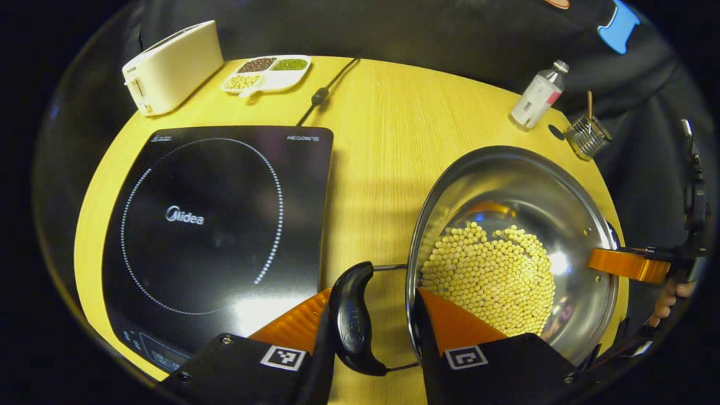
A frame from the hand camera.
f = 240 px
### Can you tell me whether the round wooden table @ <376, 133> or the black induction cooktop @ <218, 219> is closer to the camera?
The black induction cooktop is the nearer one.

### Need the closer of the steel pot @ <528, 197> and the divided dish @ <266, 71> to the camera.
It looks like the steel pot is nearer.

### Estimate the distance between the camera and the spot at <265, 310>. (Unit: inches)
Roughly 5.8 inches from the viewpoint.

